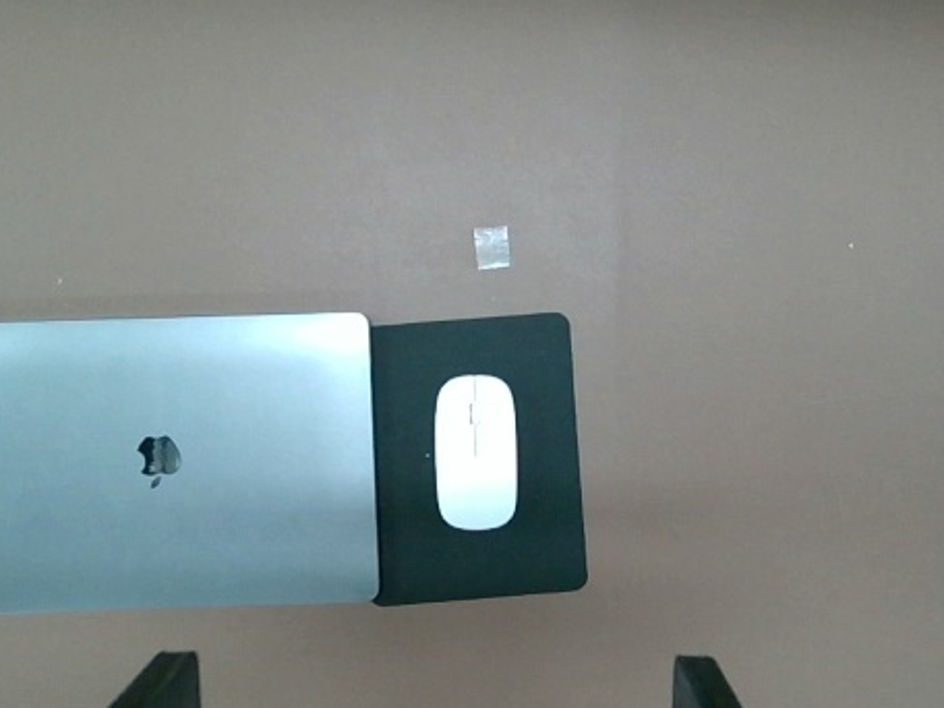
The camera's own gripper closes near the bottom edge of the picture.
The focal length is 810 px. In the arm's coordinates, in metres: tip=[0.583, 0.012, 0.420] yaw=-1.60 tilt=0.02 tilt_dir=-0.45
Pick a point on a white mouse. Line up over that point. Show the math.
White mouse: pixel (475, 404)
Where the gripper would land: (471, 415)
Error right in the image ≈ 0.003 m
Error up in the image ≈ 0.008 m
Image right, in the arm's axes = (cos(yaw), sin(yaw)) = (cos(-1.60), sin(-1.60)) = (-0.029, -1.000)
Image up, in the arm's axes = (-sin(yaw), cos(yaw)) = (1.000, -0.029)
Move = error right * image right + error up * image up = 0.003 * (-0.029, -1.000) + 0.008 * (1.000, -0.029) = (0.008, -0.003) m
Goal = tip + move = (0.583, 0.012) + (0.008, -0.003) = (0.591, 0.009) m
Distance to move = sqrt(0.008^2 + (-0.003)^2) = 0.009 m
Lined up before the move (within 0.02 m)? 0.009 < 0.02, so yes
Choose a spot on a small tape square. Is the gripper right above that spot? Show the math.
Small tape square: pixel (489, 239)
Where the gripper would land: (471, 415)
Error right in the image ≈ 0.015 m
Error up in the image ≈ 0.128 m
Image right, in the arm's axes = (cos(yaw), sin(yaw)) = (cos(-1.60), sin(-1.60)) = (-0.029, -1.000)
Image up, in the arm's axes = (-sin(yaw), cos(yaw)) = (1.000, -0.029)
Move = error right * image right + error up * image up = 0.015 * (-0.029, -1.000) + 0.128 * (1.000, -0.029) = (0.128, -0.019) m
Goal = tip + move = (0.583, 0.012) + (0.128, -0.019) = (0.711, -0.007) m
Distance to move = sqrt(0.128^2 + (-0.019)^2) = 0.129 m
Lined up (within 0.02 m)? 0.129 >= 0.02, so no
